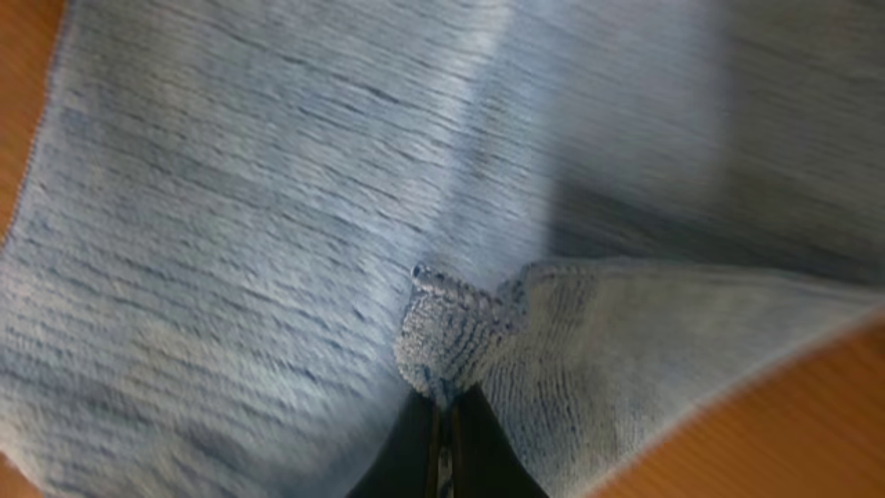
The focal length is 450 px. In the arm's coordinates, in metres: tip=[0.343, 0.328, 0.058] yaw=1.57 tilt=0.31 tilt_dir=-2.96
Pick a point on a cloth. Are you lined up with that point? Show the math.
Cloth: at (293, 145)
Going straight down, the gripper lands at: (450, 321)
Offset right in the picture ≈ -0.055 m
Offset up in the picture ≈ 0.062 m
Picture right, in the arm's axes = (cos(yaw), sin(yaw)) = (cos(1.57), sin(1.57)) = (0.001, 1.000)
Picture up, in the arm's axes = (-sin(yaw), cos(yaw)) = (-1.000, 0.001)
Move = offset right × picture right + offset up × picture up = -0.055 × (0.001, 1.000) + 0.062 × (-1.000, 0.001) = (-0.062, -0.055) m
Target = tip + move = (0.343, 0.328) + (-0.062, -0.055) = (0.281, 0.273) m
Distance to move = √((-0.062)² + (-0.055)²) = 0.083 m
Lined up (within 0.02 m)? 0.083 ≥ 0.02, so no
